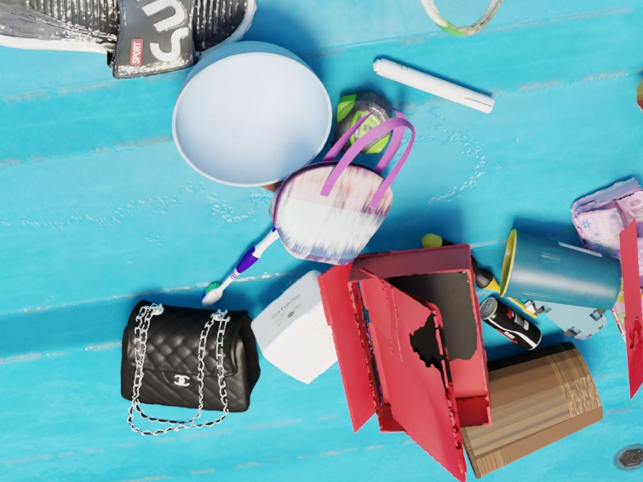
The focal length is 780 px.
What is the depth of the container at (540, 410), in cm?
96.2
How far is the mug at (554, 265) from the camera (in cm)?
87.4
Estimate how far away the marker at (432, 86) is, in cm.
79.6
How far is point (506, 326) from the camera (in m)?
0.94
